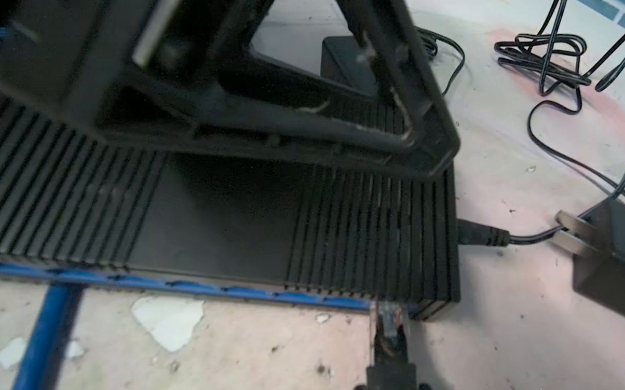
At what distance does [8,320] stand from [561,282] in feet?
0.62

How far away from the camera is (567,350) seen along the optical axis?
4.39 inches

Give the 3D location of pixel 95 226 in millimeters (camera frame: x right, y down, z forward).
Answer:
(-56, 8, 109)

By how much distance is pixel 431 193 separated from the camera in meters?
0.12

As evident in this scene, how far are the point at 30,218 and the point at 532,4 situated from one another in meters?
0.41

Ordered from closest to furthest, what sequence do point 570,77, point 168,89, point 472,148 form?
1. point 168,89
2. point 472,148
3. point 570,77

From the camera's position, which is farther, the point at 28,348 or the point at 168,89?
the point at 28,348

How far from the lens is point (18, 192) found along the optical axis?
114 millimetres

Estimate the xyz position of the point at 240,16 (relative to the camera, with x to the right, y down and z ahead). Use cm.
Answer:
(-1.2, -3.0, 6.9)

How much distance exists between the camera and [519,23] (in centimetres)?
28.9

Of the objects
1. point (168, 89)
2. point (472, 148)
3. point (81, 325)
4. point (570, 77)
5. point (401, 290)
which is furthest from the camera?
point (570, 77)

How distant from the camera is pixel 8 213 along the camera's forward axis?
0.11 metres

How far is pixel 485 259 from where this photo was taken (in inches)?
5.32

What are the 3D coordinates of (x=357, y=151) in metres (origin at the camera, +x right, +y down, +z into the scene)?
(0.012, -0.010, 0.087)

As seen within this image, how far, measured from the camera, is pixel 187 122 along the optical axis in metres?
0.07

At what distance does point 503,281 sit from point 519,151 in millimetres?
85

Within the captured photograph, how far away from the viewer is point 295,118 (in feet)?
0.26

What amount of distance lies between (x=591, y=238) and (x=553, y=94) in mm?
143

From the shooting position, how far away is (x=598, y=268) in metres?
0.11

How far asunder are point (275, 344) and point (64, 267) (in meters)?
0.06

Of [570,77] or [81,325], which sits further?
[570,77]

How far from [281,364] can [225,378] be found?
0.02m

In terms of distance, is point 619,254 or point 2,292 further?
point 2,292
